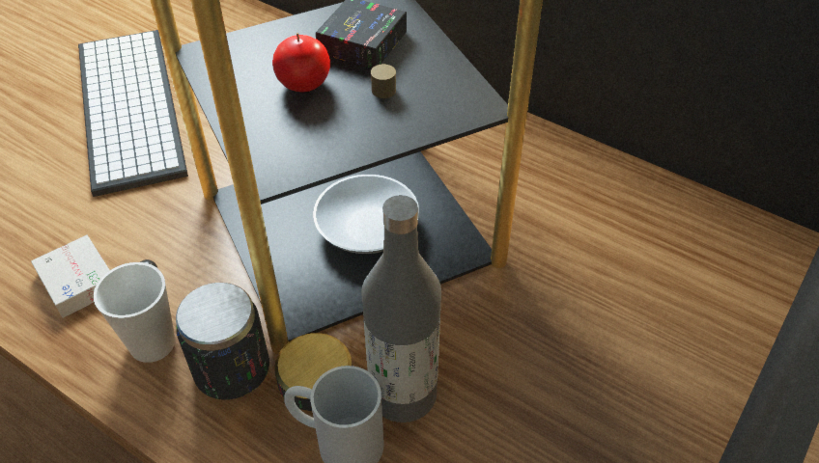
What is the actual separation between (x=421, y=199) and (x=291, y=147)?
0.314 meters

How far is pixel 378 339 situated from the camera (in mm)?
775

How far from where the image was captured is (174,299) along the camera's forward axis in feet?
3.260

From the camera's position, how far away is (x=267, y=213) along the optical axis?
1081 mm

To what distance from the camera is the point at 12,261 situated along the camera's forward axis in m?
1.034

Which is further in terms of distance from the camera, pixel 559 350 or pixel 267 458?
pixel 559 350

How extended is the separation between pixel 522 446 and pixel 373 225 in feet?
1.155

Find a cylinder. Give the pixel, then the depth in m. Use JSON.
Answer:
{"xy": [383, 81], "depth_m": 0.853}

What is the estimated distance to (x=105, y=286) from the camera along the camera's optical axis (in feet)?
2.917

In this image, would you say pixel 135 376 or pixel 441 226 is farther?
pixel 441 226

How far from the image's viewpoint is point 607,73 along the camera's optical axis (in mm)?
1099

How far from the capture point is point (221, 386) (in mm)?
873

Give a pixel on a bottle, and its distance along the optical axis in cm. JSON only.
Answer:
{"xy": [403, 317], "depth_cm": 74.0}

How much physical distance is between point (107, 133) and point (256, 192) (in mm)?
527

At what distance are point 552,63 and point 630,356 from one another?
0.438 m

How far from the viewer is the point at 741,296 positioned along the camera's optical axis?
995 mm

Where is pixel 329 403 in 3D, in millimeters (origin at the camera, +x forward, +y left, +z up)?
(843, 83, -180)

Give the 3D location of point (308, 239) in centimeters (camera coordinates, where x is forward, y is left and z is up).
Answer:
(105.0, 13.1, -1.1)

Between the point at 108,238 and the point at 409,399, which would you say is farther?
the point at 108,238
